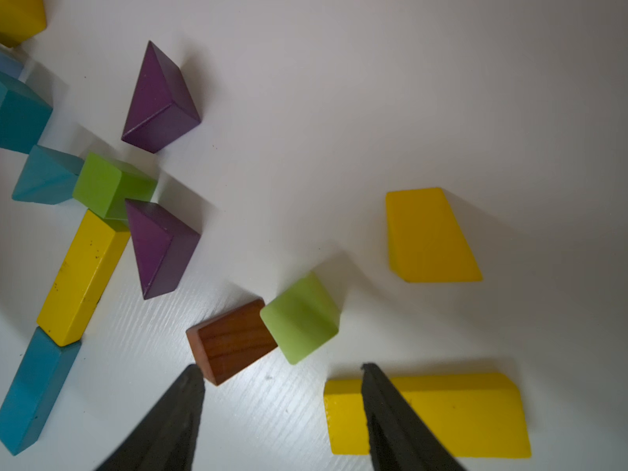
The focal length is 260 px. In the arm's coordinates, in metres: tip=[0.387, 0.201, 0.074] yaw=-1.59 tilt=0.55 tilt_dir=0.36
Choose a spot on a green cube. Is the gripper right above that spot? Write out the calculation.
Green cube: at (302, 316)
Going straight down, the gripper lands at: (295, 344)
Gap right in the image ~ 0.003 m
Gap up in the image ~ 0.013 m
Image right, in the arm's axes = (cos(yaw), sin(yaw)) = (cos(-1.59), sin(-1.59)) = (-0.019, -1.000)
Image up, in the arm's axes = (-sin(yaw), cos(yaw)) = (1.000, -0.019)
Move = gap right * image right + gap up * image up = 0.003 * (-0.019, -1.000) + 0.013 * (1.000, -0.019) = (0.013, -0.003) m
Goal = tip + move = (0.387, 0.201) + (0.013, -0.003) = (0.400, 0.198) m
Distance to move = sqrt(0.013**2 + (-0.003)**2) = 0.013 m
Lined up (within 0.02 m)? 0.013 < 0.02, so yes
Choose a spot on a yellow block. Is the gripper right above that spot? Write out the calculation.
Yellow block: at (100, 239)
Going straight down, the gripper lands at: (295, 344)
Gap right in the image ~ -0.138 m
Gap up in the image ~ 0.048 m
Image right, in the arm's axes = (cos(yaw), sin(yaw)) = (cos(-1.59), sin(-1.59)) = (-0.019, -1.000)
Image up, in the arm's axes = (-sin(yaw), cos(yaw)) = (1.000, -0.019)
Move = gap right * image right + gap up * image up = -0.138 * (-0.019, -1.000) + 0.048 * (1.000, -0.019) = (0.051, 0.137) m
Goal = tip + move = (0.387, 0.201) + (0.051, 0.137) = (0.438, 0.338) m
Distance to move = sqrt(0.051**2 + 0.137**2) = 0.146 m
Lined up (within 0.02 m)? 0.146 >= 0.02, so no
